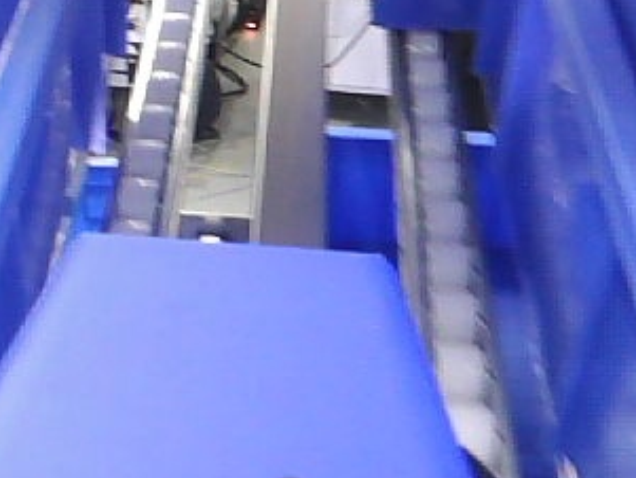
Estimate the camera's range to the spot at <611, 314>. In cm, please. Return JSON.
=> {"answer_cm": 40.1}
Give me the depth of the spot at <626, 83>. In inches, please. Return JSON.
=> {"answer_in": 15.6}
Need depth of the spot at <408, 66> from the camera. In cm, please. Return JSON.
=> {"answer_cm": 70.8}
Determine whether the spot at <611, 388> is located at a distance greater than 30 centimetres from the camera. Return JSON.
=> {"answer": true}
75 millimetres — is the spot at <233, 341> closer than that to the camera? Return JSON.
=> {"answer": false}
